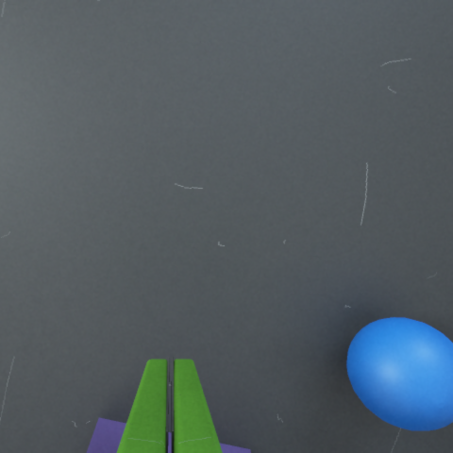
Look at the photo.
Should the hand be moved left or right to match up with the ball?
right
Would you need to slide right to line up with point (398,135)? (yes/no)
Yes.
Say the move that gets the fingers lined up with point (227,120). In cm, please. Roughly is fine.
2 right, 9 up
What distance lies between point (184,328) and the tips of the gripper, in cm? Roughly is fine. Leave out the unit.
4
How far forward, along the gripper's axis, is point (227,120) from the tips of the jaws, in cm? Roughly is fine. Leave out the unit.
4
